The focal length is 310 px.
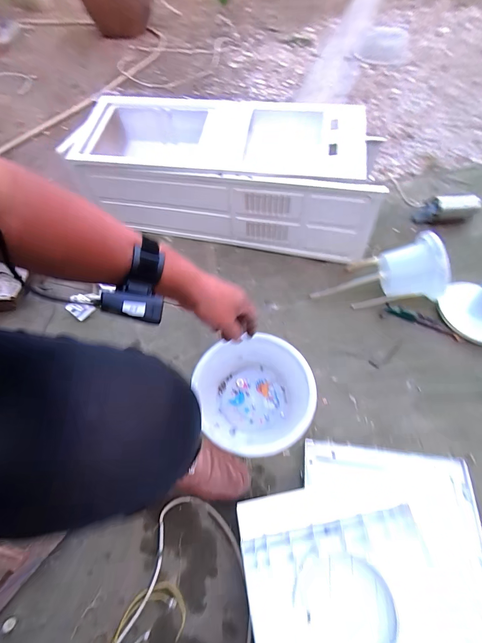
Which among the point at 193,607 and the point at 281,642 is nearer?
the point at 281,642

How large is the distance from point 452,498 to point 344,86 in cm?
179.9

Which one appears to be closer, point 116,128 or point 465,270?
point 465,270

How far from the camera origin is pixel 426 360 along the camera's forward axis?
71.2 cm

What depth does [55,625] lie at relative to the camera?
49.6 cm

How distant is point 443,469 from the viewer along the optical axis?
0.56 meters

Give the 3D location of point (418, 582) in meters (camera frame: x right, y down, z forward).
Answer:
(0.277, 0.406, 0.476)

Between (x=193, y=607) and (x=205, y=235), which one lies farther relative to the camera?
(x=205, y=235)

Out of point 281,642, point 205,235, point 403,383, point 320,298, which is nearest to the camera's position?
point 281,642

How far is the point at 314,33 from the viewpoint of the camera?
65.96 inches

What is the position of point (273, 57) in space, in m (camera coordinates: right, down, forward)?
(0.181, -1.485, 1.718)

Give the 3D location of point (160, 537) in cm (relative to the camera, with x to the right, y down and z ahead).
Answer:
(-14.4, 38.6, 54.6)

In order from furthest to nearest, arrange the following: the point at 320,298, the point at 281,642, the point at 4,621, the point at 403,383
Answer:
the point at 320,298 > the point at 403,383 > the point at 4,621 > the point at 281,642

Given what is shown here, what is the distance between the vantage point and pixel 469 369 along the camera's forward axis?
0.69 meters

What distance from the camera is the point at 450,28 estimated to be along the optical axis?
4.979ft

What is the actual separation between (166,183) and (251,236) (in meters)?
0.29

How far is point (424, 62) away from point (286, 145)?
93.5 cm

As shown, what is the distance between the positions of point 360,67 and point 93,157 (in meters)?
1.47

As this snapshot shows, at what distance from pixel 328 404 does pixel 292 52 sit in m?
2.09

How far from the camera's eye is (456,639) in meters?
0.43

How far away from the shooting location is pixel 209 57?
6.301ft

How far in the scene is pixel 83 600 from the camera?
51.5 cm

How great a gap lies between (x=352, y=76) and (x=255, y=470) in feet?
6.19
